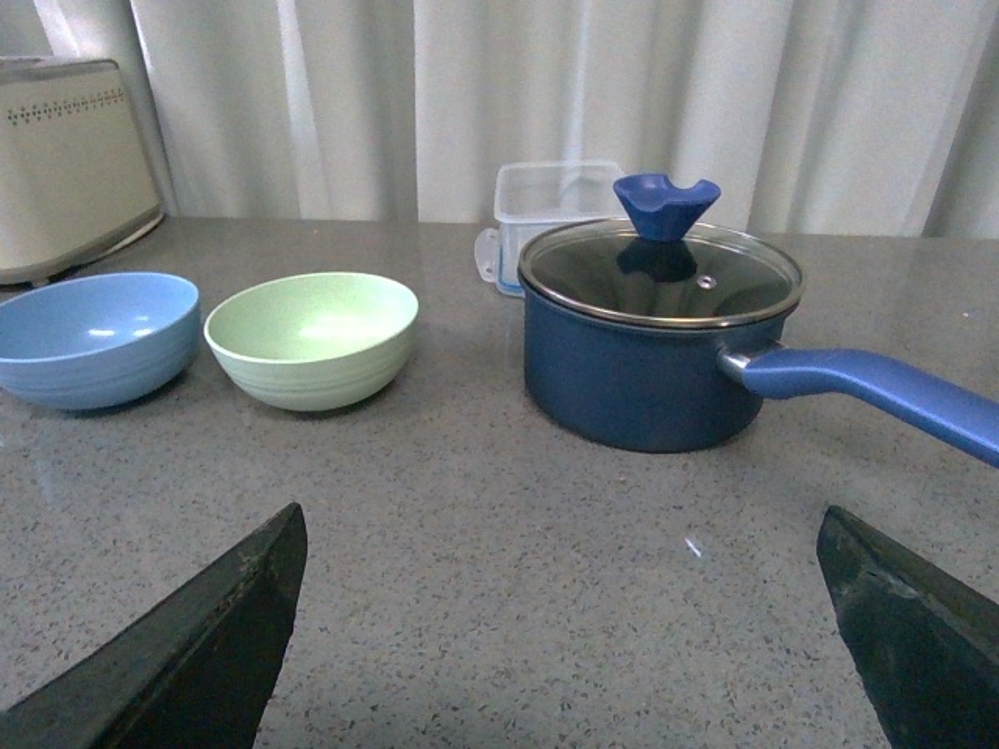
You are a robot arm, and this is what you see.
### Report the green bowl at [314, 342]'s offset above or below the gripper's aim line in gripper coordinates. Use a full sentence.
The gripper's vertical error to the green bowl at [314, 342], expressed in its own frame, is 5.2 inches down.

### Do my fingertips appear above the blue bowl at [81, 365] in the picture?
No.

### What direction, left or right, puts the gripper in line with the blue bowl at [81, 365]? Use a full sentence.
Relative to my fingers, the blue bowl at [81, 365] is on my left.

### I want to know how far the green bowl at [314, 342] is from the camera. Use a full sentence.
From the viewpoint of this photo, the green bowl at [314, 342] is 17.7 inches away.

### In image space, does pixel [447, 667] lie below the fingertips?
Yes.

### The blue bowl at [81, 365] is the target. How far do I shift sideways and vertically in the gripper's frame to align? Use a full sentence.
To line the gripper up with the blue bowl at [81, 365] in its own frame, it should move 9.8 inches left and 3.9 inches down.

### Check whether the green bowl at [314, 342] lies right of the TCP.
No.

